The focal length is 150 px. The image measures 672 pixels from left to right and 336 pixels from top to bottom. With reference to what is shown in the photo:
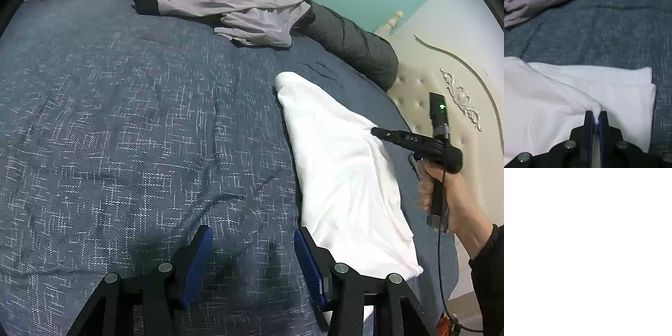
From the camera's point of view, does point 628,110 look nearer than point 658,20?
Yes

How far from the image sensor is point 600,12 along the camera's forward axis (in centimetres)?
26.8

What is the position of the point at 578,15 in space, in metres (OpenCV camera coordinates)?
(-0.020, -0.135, 0.274)

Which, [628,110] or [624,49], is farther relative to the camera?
[624,49]

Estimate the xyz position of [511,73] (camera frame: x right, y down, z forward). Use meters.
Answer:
(-0.100, -0.013, 0.177)

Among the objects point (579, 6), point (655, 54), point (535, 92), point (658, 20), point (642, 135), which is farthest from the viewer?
point (579, 6)

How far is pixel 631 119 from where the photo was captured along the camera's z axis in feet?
0.498

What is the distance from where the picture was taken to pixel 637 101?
160 millimetres

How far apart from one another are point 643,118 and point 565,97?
3.39 inches

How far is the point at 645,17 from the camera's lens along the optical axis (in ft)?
0.797

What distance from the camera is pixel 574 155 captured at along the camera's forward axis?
7.5 centimetres

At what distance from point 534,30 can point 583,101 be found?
199mm

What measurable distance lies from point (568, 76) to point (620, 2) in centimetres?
20.9

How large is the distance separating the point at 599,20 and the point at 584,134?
0.222 metres

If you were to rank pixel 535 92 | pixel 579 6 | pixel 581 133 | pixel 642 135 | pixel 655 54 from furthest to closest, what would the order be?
pixel 579 6 > pixel 655 54 > pixel 535 92 > pixel 642 135 > pixel 581 133

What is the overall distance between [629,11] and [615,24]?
55mm

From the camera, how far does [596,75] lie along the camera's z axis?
185 mm

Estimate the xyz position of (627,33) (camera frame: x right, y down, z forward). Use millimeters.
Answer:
(64, -83, 229)

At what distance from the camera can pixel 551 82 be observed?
0.543 ft

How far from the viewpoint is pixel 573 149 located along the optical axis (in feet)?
0.246

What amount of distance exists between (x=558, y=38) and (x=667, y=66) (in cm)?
18.0

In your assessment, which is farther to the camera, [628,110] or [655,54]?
[655,54]

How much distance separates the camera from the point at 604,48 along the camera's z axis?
0.714 feet
